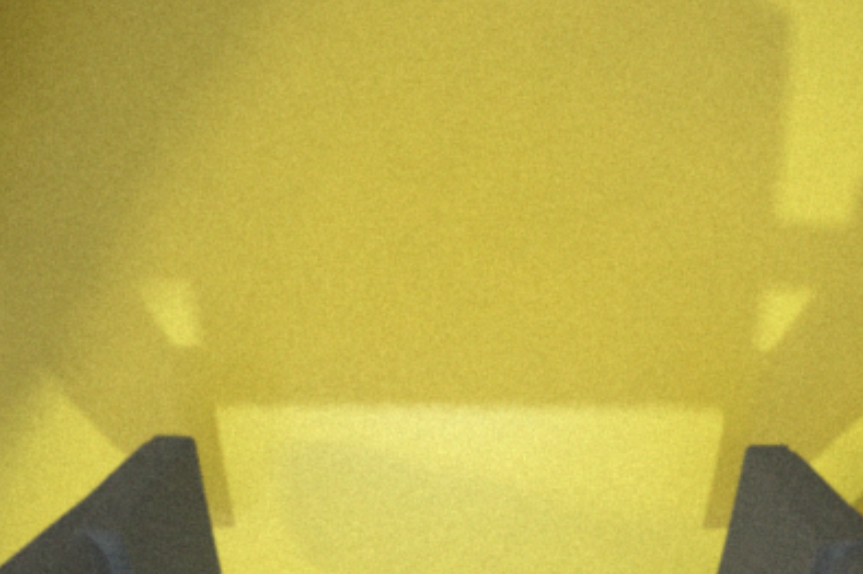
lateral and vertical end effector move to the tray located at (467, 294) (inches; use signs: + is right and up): [0.0, 1.2]
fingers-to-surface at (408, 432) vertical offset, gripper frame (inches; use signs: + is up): 0.4
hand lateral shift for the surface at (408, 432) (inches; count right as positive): -0.4
